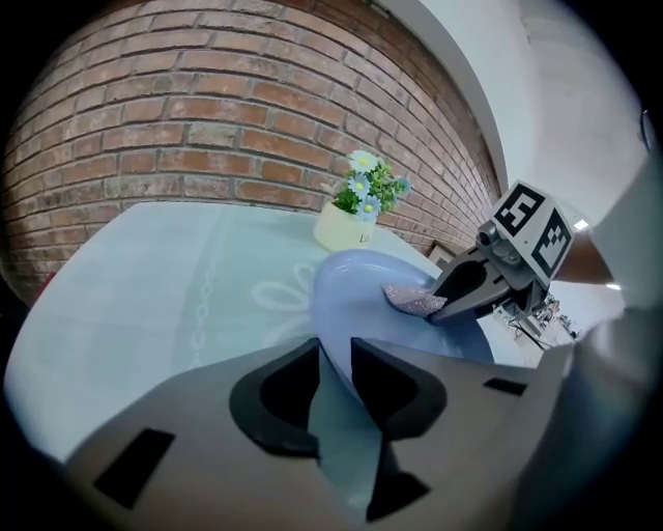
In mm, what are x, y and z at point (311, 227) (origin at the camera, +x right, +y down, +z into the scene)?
(-46, -86, 349)

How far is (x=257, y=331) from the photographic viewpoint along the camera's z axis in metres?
0.121

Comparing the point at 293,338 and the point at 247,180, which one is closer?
the point at 293,338

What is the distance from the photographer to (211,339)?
9.9cm

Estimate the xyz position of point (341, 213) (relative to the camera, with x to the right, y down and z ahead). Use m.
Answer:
(0.016, -0.086, 0.251)

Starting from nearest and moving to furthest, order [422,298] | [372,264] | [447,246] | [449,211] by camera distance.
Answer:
[422,298], [372,264], [449,211], [447,246]

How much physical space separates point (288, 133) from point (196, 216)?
273mm

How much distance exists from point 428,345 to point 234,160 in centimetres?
48.5

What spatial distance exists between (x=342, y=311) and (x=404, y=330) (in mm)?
75

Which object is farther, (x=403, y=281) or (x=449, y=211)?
(x=449, y=211)

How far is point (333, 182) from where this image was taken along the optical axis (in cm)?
41.6

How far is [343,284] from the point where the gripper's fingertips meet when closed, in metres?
0.077

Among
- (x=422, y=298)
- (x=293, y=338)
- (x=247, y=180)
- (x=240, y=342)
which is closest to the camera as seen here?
(x=240, y=342)

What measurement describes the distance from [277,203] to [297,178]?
8.5cm

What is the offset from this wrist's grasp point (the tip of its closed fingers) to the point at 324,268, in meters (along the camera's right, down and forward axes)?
(-0.015, -0.050, 0.064)

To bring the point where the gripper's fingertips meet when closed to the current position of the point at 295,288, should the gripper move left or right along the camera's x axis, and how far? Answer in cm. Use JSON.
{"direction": "left", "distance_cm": 5.0}

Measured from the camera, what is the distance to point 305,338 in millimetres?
130

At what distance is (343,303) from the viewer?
0.161 m

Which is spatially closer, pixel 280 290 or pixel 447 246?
pixel 280 290

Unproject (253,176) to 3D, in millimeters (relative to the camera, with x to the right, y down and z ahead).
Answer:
(-187, -211, 322)

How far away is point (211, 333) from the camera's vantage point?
0.337 feet

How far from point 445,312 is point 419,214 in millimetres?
649

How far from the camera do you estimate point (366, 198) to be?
19.5 centimetres

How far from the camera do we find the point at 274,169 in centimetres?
33.3

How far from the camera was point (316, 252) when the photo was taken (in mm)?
261

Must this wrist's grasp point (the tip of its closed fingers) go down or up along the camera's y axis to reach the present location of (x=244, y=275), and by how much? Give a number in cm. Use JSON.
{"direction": "up", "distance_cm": 4.1}

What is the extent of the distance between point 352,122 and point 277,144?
210 millimetres
